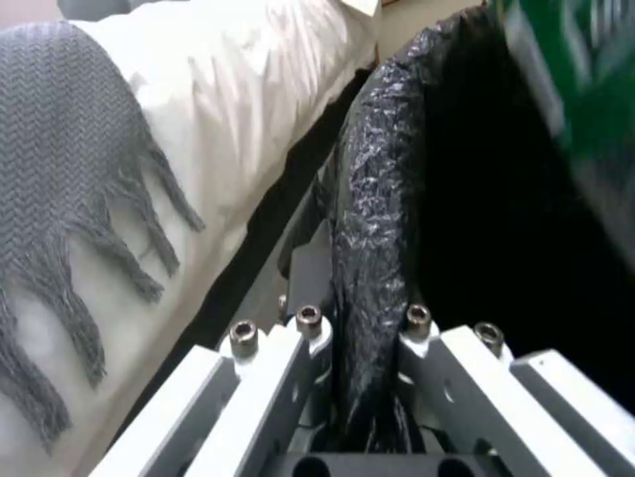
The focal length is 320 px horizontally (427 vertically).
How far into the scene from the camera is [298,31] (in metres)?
0.706

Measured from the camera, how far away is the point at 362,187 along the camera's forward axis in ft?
0.353

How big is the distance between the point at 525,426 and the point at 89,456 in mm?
340

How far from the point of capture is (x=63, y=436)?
0.800 feet

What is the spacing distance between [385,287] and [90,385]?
279 mm

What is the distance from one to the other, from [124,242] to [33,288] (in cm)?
7.2

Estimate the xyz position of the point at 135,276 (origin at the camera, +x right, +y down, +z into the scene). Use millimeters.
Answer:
(-176, 25, 308)

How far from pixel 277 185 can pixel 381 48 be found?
0.731 m

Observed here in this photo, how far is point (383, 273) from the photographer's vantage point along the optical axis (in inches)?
3.88

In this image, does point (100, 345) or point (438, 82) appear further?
point (100, 345)

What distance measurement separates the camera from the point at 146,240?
329 mm

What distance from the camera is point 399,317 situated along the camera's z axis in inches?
3.72

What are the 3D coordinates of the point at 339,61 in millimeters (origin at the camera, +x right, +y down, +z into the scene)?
(55, -361, 861)

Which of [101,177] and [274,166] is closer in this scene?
[101,177]

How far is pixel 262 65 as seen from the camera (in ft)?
1.763

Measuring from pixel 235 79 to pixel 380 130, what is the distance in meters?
0.425

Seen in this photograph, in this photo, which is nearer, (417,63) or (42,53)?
(417,63)

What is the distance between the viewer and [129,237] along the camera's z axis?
0.314 m

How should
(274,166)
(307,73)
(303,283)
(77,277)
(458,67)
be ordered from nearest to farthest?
(303,283)
(458,67)
(77,277)
(274,166)
(307,73)

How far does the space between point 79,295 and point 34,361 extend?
0.046 metres

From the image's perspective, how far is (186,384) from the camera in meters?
0.075

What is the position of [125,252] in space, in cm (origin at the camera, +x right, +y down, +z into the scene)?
(-18.0, 0.7, 29.9)

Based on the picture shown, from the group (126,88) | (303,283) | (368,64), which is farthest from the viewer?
(368,64)
